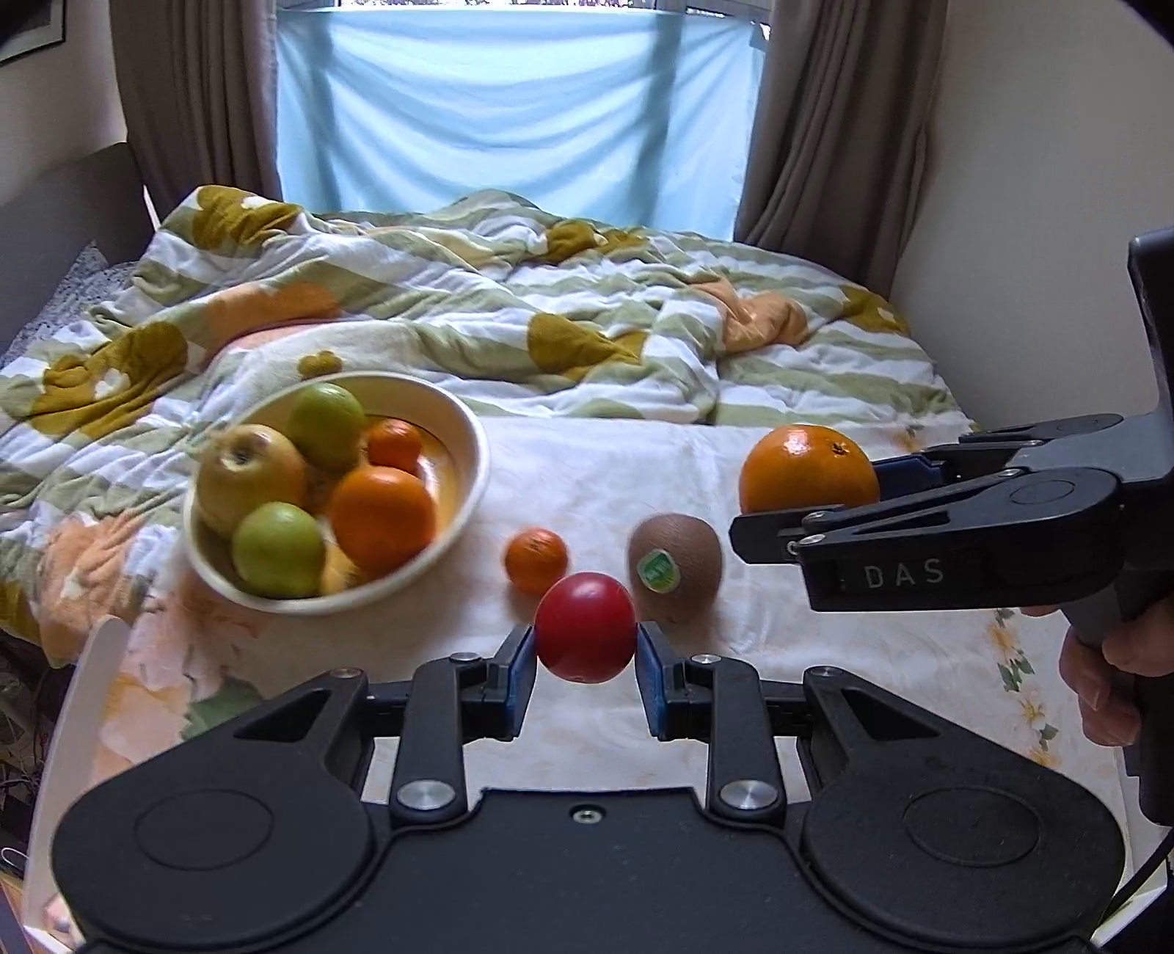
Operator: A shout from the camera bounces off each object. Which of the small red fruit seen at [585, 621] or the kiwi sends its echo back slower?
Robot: the kiwi
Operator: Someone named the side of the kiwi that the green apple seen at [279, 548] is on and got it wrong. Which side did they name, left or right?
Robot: right
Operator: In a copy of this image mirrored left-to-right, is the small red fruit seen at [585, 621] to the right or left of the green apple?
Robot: left
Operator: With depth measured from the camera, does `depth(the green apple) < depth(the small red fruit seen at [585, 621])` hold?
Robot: no
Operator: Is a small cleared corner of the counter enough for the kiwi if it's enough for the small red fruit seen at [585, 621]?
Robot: no
